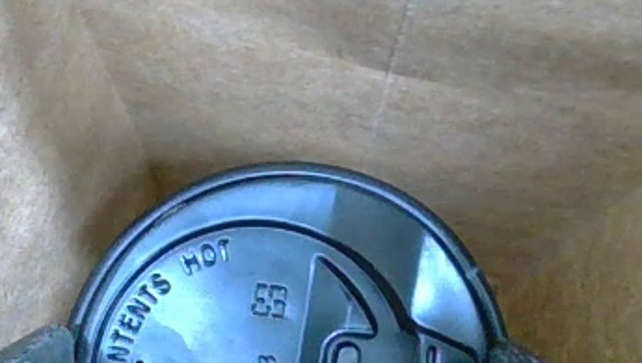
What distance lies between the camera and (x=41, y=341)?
13.0cm

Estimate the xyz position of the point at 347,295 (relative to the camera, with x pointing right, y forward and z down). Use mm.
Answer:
(5, 147, 21)

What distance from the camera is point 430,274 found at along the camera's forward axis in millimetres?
146

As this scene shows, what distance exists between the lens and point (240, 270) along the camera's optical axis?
0.487 feet

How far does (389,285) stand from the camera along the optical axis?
5.78 inches

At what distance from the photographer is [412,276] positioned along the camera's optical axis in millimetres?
146

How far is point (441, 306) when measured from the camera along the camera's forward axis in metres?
0.145

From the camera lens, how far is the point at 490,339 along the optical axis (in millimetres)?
143

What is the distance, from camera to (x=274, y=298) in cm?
14.7

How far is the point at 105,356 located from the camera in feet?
0.470
